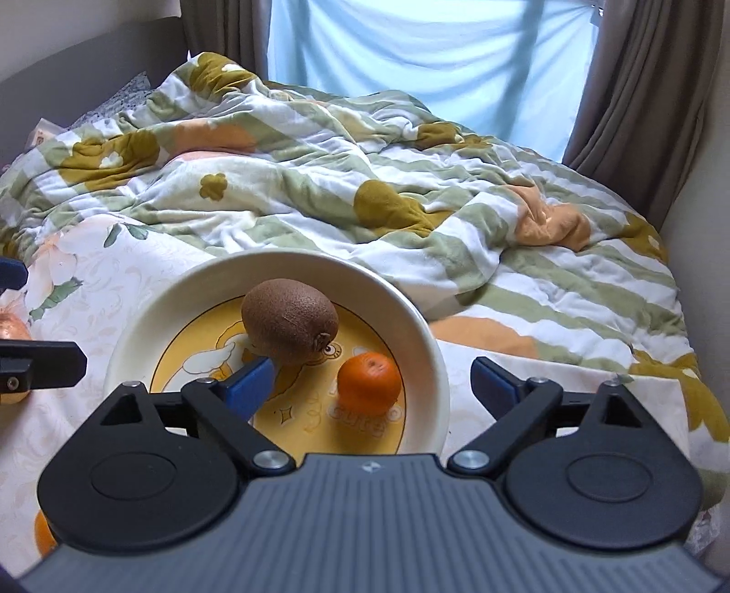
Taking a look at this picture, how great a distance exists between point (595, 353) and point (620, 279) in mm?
278

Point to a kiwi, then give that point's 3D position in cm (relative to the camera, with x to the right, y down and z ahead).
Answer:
[290, 327], at (-4.2, 2.4, 17.7)

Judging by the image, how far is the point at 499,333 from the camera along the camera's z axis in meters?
0.412

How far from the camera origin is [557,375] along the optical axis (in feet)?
0.734

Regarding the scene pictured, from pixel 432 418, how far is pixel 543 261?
54.0cm

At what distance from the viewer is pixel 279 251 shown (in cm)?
22.7

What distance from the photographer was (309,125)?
0.746 meters

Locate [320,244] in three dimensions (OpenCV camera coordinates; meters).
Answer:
(-0.081, -0.063, 0.553)

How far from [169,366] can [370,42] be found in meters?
1.345

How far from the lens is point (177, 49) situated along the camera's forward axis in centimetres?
106.6

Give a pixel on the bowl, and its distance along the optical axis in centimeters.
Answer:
(429,361), 18.0 centimeters

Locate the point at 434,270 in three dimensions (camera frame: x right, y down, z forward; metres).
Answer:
(0.086, -0.016, 0.445)

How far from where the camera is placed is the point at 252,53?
109.8 cm

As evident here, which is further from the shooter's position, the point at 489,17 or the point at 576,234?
the point at 489,17

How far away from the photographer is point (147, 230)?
300 mm

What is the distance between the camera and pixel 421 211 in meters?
0.641

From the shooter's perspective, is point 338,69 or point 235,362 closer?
point 235,362

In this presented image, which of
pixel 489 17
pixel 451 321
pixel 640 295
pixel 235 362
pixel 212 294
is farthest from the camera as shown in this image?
pixel 489 17

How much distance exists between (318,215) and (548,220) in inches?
18.35
